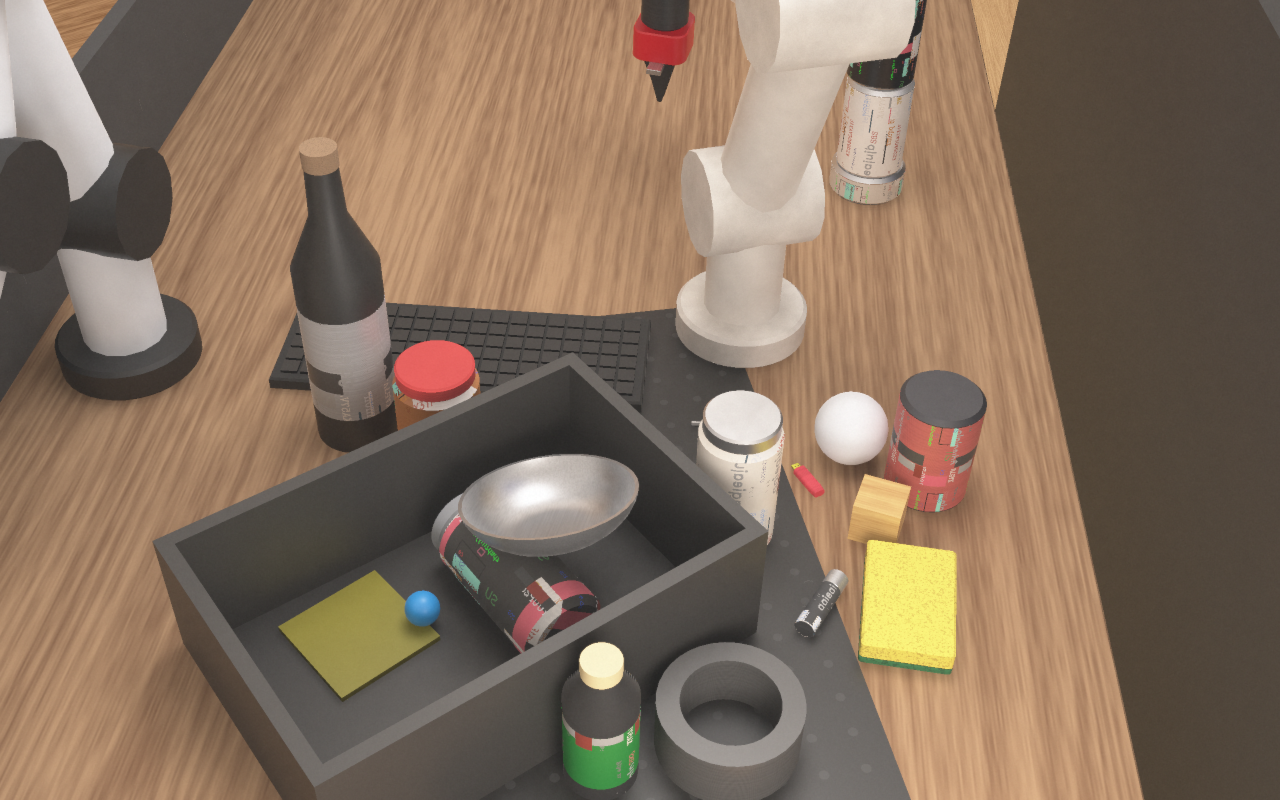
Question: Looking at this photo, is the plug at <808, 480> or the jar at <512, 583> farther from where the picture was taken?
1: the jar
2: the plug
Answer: 2

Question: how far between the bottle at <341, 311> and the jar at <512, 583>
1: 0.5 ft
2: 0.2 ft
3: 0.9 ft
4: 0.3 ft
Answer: 3

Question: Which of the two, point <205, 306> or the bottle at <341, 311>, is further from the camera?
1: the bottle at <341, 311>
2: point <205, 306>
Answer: 2

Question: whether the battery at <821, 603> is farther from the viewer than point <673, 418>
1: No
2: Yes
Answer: 1

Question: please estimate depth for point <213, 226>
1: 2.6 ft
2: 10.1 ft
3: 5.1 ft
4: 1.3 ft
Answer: 3

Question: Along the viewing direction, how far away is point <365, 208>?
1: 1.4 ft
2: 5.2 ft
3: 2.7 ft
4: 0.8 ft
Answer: 2

